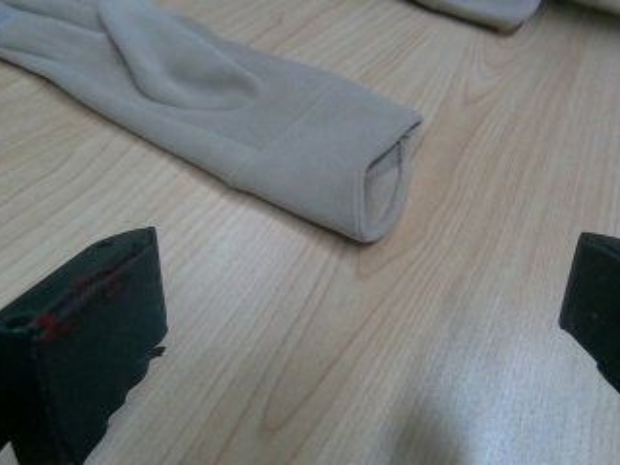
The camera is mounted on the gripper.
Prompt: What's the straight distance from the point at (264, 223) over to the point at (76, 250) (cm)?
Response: 6.5 cm

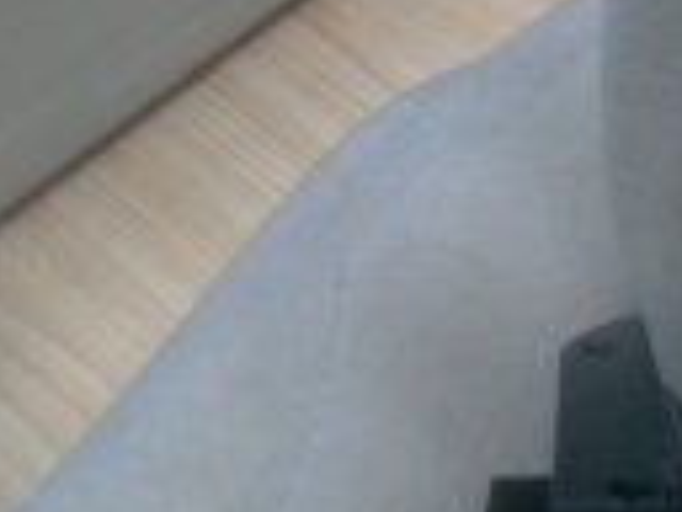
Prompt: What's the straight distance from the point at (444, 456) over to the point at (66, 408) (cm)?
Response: 16.7 cm

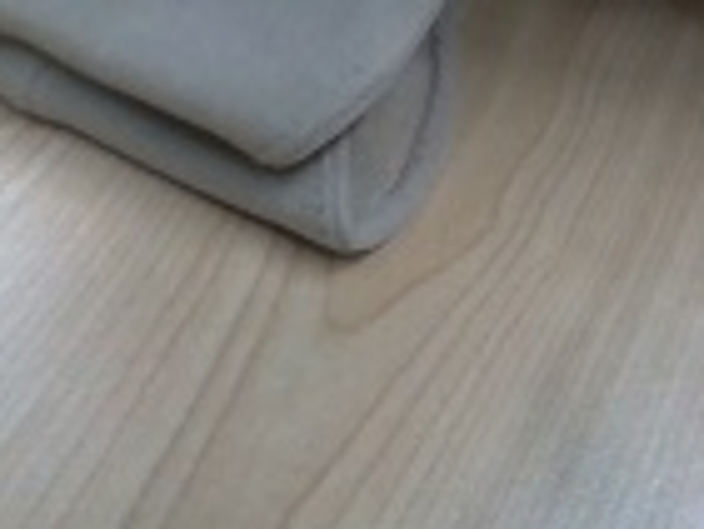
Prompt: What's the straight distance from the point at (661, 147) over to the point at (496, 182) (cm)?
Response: 3.2 cm

